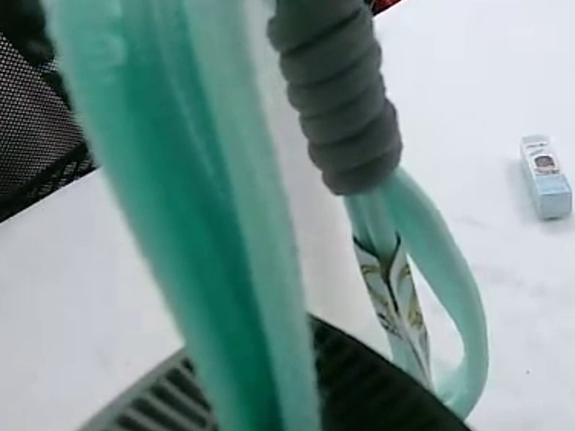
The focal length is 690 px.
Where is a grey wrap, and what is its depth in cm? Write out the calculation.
Location: (320, 31)
Opposite edges: (291, 101), (380, 72)
Span in pixels = √((380 - 291)² + (101 - 72)²) = 94 px
Real span ≈ 1.5 cm
Depth = focal length × real span / span in pixels = 690 × 1.5 / 94 = 11.0 cm
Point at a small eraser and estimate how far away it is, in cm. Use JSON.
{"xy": [551, 191], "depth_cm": 30.7}
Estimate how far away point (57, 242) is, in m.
0.414
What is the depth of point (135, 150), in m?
0.083
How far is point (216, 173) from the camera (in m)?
0.088
